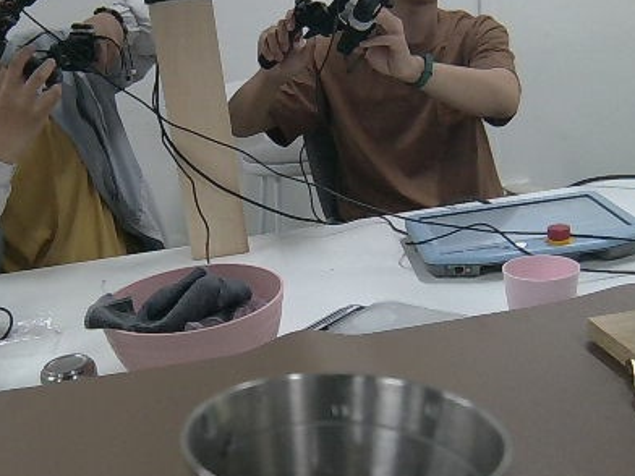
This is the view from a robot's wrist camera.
Estimate depth: point (609, 214). Measure in centimetres.

Point (609, 214) appears at a camera distance of 109.4 centimeters.

How far back from point (535, 403) is point (208, 119) along the optical axis? Measure in centimetres.

The front-to-back separation from point (535, 403) back to point (208, 119) is 65.3 centimeters.

Work out how far point (352, 313) is from the camera's viewpoint. Measure in centimetres.

Point (352, 313) appears at a camera distance of 87.9 centimeters.

Given point (441, 271) and point (42, 193), return the one closer to the camera.

Of point (441, 271) and point (42, 193), the camera is closer to point (441, 271).

